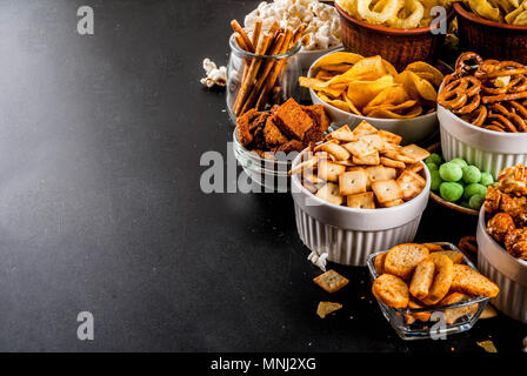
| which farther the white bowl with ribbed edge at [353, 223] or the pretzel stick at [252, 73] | The pretzel stick. |
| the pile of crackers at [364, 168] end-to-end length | 3.9 in. |
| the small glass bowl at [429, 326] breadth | 2.8 in. |
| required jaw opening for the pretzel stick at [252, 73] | 0.3 in. |
